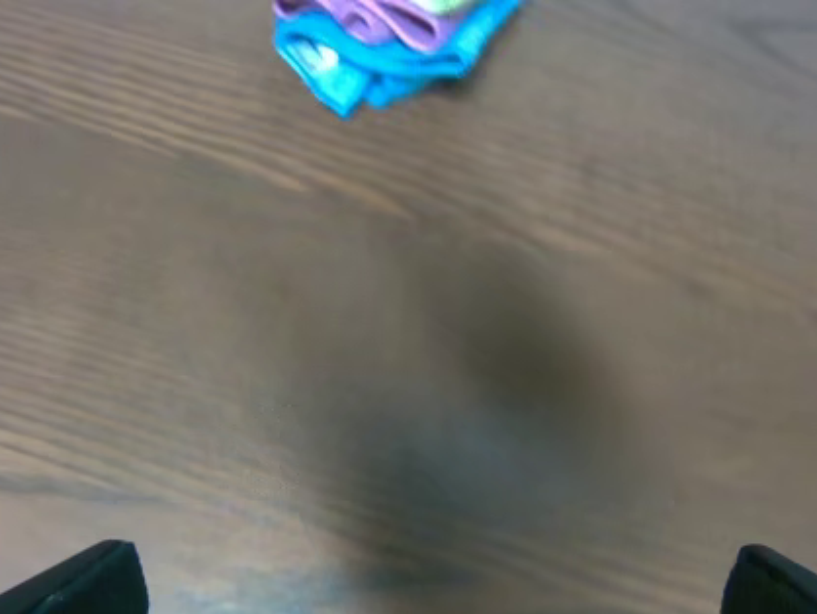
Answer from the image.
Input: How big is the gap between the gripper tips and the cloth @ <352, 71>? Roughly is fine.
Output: It measures 34 cm.
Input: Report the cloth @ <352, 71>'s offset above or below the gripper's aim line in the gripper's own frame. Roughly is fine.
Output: You'd move 6 cm up.
